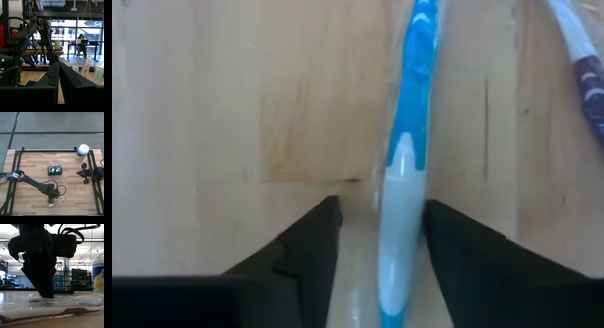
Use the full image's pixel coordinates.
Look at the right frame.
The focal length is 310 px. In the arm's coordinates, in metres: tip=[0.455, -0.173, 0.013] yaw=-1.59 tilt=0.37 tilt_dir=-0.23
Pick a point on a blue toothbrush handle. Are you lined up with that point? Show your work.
Blue toothbrush handle: at (408, 164)
Going straight down, the gripper lands at: (382, 211)
Gap right in the picture ≈ 0.004 m
Gap up in the picture ≈ 0.017 m
Picture right, in the arm's axes = (cos(yaw), sin(yaw)) = (cos(-1.59), sin(-1.59)) = (-0.019, -1.000)
Picture up, in the arm's axes = (-sin(yaw), cos(yaw)) = (1.000, -0.019)
Move = gap right · picture right + gap up · picture up = 0.004 · (-0.019, -1.000) + 0.017 · (1.000, -0.019) = (0.017, -0.004) m
New position = tip + move = (0.455, -0.173) + (0.017, -0.004) = (0.472, -0.177) m
Length of the move = √(0.017² + (-0.004)²) = 0.017 m
Lined up (within 0.02 m)? 0.017 < 0.02, so yes
